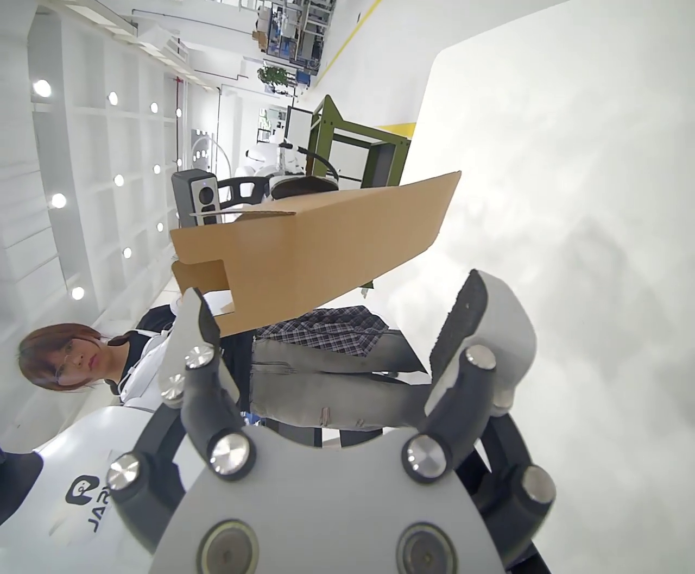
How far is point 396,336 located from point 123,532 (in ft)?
2.640

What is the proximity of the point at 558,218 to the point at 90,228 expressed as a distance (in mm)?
5919

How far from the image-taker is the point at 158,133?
17.841ft

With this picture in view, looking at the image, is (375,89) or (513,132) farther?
(375,89)

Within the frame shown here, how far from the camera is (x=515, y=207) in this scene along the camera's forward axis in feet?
1.151

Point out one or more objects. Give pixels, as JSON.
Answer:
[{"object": "carton", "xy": [326, 244]}]

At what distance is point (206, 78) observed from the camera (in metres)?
5.511

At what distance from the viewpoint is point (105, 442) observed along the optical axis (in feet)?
1.045

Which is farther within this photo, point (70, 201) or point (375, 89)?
point (70, 201)

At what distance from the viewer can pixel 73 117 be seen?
141.39 inches

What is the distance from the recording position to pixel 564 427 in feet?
0.879

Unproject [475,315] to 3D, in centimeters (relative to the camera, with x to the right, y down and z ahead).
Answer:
(4.6, 1.3, 8.4)

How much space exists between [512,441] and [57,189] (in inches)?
220.13

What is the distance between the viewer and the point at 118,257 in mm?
4878

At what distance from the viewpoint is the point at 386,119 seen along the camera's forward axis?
2.095 m

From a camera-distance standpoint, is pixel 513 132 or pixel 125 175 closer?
pixel 513 132

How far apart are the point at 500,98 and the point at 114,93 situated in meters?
6.269

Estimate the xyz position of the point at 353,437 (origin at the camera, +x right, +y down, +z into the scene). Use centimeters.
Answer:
(6.3, 59.7, 95.4)
